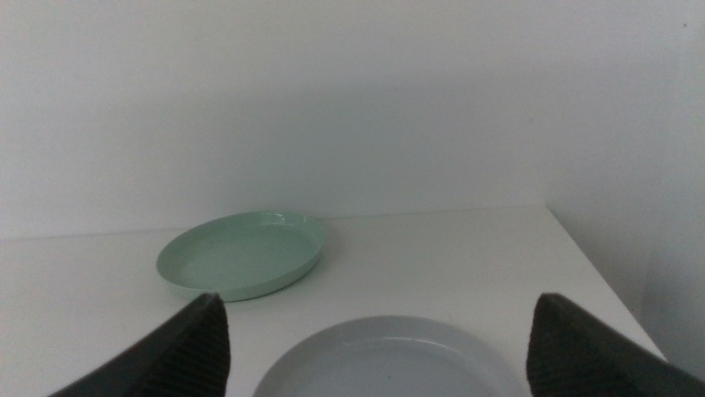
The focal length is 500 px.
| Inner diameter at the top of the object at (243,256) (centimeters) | 18 |
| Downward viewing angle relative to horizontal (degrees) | 22 |
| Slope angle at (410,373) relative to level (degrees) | 1 |
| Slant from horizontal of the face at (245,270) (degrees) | 1 |
